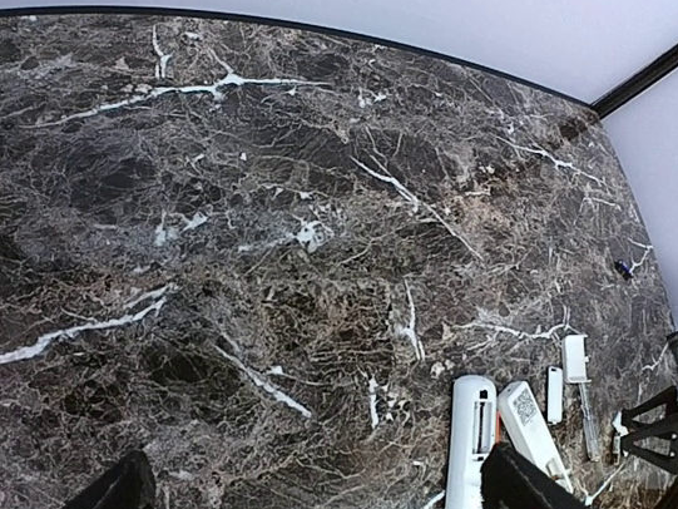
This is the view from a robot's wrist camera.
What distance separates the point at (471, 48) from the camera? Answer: Around 56 centimetres.
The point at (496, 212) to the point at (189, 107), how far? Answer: Around 34 centimetres.
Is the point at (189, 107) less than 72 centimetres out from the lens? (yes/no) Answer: Yes.
